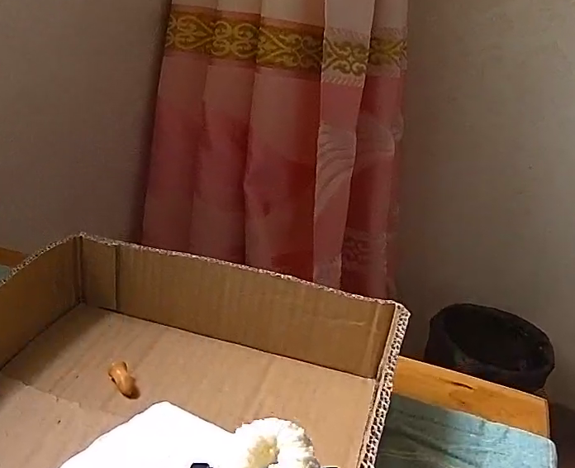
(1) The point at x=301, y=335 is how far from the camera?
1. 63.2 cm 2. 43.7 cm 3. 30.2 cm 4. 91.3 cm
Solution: 2.
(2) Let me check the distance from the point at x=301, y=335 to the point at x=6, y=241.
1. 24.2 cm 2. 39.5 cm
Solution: 2.
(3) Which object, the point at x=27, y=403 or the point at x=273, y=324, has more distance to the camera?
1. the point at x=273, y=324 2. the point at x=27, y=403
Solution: 1.
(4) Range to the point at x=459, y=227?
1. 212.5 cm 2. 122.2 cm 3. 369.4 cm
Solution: 2.
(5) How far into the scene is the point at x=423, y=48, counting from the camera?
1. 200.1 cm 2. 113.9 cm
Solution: 2.
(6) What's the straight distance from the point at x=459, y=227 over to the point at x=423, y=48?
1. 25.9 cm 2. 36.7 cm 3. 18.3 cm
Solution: 2.
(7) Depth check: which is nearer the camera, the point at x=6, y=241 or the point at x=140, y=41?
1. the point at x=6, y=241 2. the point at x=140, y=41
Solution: 1.
